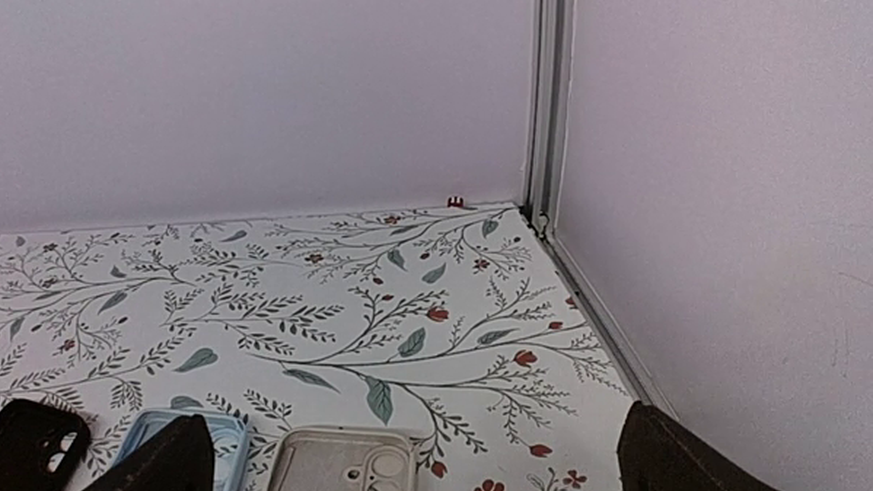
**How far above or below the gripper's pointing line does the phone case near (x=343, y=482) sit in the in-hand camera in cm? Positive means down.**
+14.4

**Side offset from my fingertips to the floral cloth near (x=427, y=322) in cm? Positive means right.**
+1.3

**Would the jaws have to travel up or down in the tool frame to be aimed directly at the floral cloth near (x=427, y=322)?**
down

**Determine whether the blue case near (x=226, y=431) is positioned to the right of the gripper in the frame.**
no

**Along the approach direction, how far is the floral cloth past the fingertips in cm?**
21.1

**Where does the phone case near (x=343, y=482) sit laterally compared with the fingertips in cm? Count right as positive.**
-3.5

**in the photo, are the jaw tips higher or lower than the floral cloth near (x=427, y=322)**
lower

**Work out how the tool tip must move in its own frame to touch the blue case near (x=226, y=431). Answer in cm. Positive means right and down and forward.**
(-10.6, +14.4, +10.6)

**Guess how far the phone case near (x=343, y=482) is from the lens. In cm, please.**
22.5

